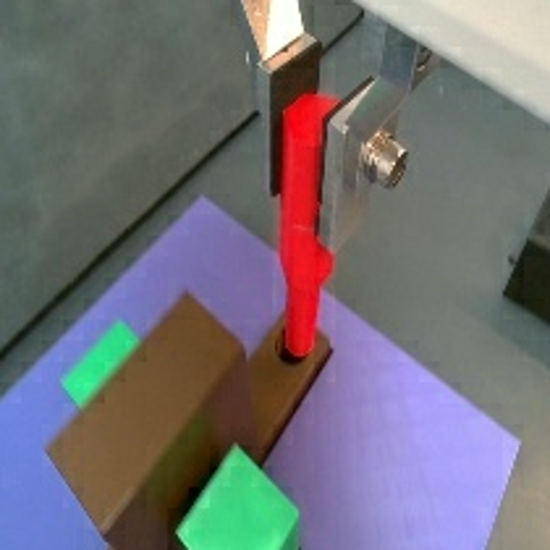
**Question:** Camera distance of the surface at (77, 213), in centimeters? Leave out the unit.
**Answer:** 33

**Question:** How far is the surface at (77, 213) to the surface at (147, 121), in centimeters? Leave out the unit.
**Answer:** 9

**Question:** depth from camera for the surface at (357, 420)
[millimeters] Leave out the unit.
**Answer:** 211

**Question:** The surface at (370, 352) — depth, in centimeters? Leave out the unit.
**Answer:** 23

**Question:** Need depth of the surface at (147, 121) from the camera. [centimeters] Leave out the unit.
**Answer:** 37

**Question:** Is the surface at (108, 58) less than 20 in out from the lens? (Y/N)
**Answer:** Y

